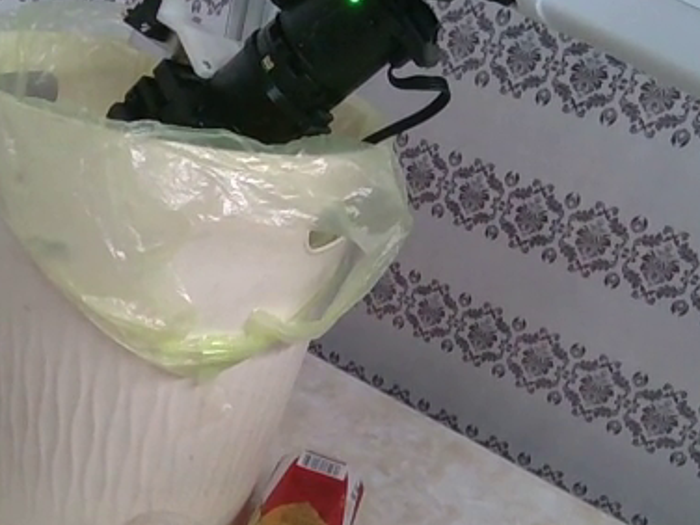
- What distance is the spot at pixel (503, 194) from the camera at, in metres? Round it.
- The spot at pixel (503, 194) sits about 0.75 metres away.
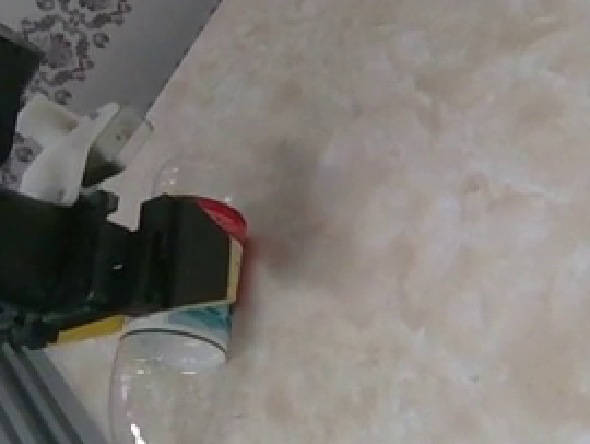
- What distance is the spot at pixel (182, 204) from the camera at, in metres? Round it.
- The spot at pixel (182, 204) sits about 0.46 metres away.
